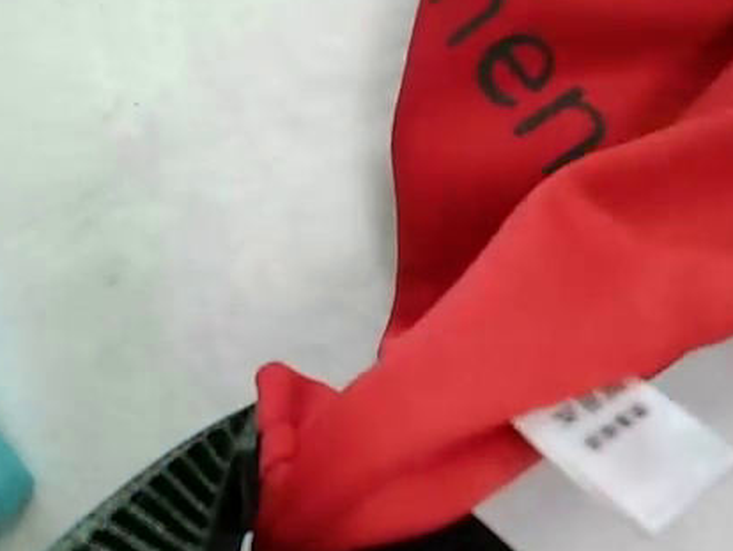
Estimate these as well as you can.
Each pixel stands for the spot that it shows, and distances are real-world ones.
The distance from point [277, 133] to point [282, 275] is 3.3 cm.
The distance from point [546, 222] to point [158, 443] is 10.9 cm.
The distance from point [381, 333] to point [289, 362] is 2.2 cm.
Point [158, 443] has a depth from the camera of 18.2 cm.
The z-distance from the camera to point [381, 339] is 16.1 cm.
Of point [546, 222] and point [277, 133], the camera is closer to point [546, 222].
